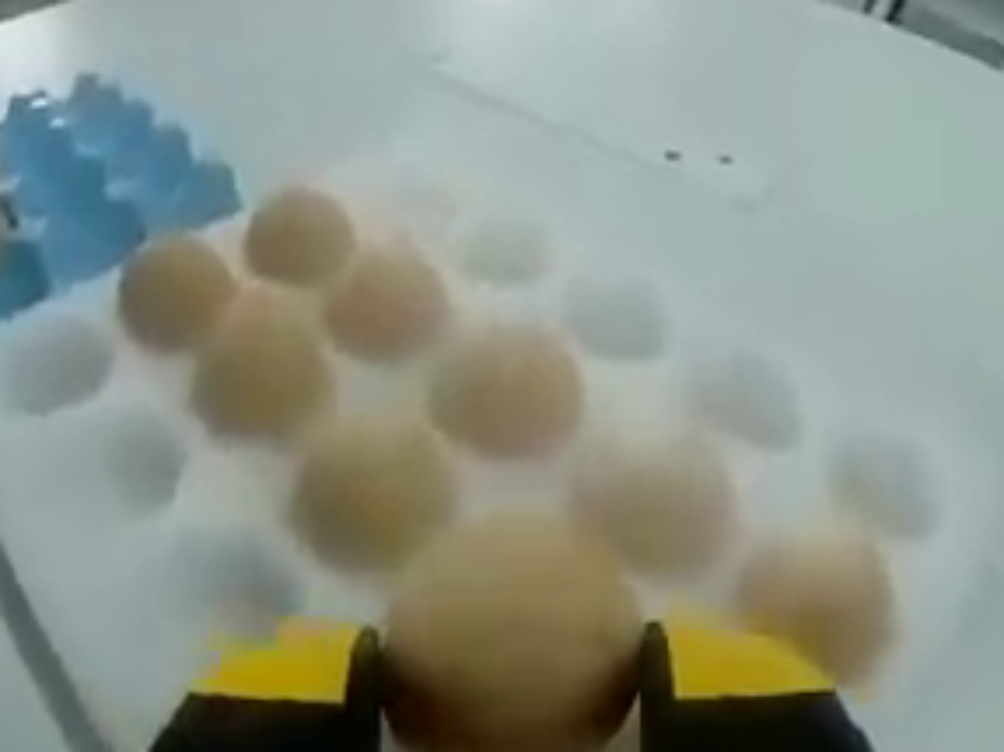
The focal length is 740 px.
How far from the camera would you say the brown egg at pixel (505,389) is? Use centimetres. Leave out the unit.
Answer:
20.3
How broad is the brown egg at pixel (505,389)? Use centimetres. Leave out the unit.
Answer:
4.3
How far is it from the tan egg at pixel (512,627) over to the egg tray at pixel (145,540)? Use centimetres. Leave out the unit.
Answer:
11.7
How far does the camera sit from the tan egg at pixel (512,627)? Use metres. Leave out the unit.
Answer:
0.102
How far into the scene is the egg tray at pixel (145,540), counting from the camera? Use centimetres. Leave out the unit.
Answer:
16.8
